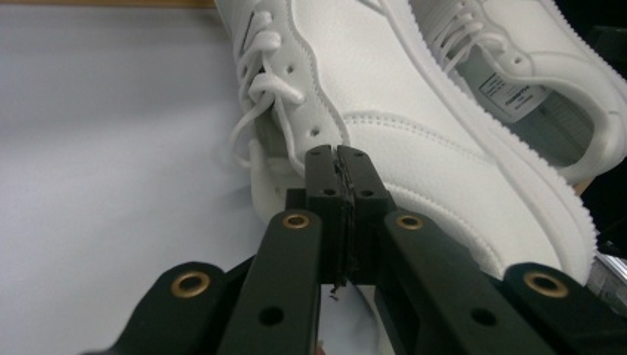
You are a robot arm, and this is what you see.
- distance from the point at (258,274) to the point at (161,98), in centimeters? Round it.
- 17 centimeters
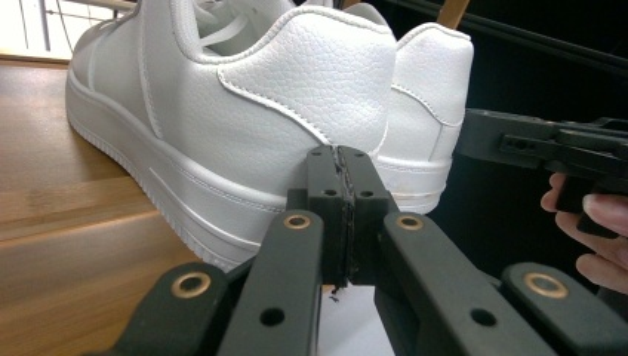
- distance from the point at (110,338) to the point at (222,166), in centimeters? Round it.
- 25 centimeters
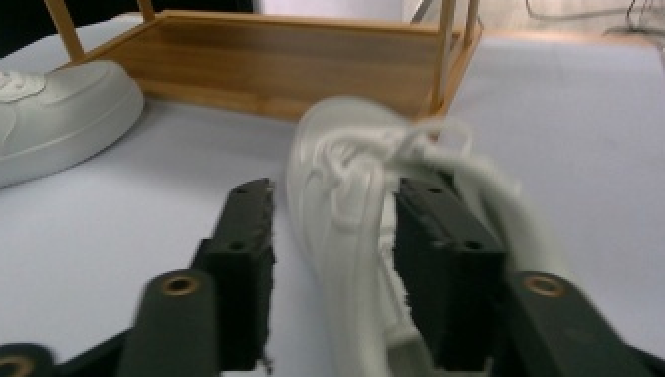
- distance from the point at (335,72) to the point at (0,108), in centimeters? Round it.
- 30 centimeters
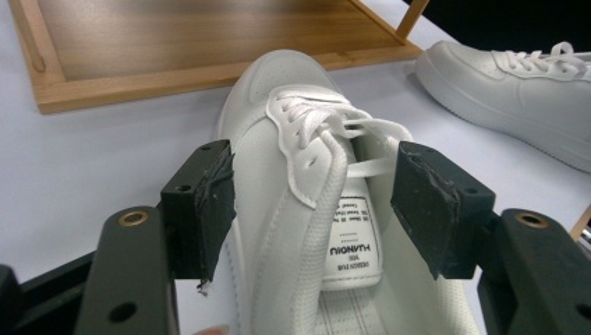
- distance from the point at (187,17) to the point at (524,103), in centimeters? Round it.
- 40 centimeters
